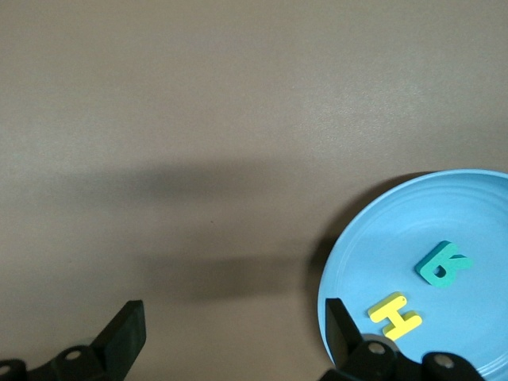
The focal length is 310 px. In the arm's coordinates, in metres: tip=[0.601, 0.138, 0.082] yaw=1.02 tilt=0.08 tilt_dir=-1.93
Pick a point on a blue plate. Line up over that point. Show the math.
Blue plate: at (457, 206)
Going straight down, the gripper lands at: (249, 252)
Offset right in the picture ≈ 0.158 m
Offset up in the picture ≈ 0.037 m
Picture right, in the arm's axes = (cos(yaw), sin(yaw)) = (cos(1.02), sin(1.02)) = (0.523, 0.852)
Picture up, in the arm's axes = (-sin(yaw), cos(yaw)) = (-0.852, 0.523)
Move = offset right * picture right + offset up * picture up = 0.158 * (0.523, 0.852) + 0.037 * (-0.852, 0.523) = (0.051, 0.154) m
Goal = tip + move = (0.601, 0.138) + (0.051, 0.154) = (0.652, 0.292) m
Distance to move = sqrt(0.051^2 + 0.154^2) = 0.162 m
Lined up before moving (within 0.02 m)? 0.162 >= 0.02, so no
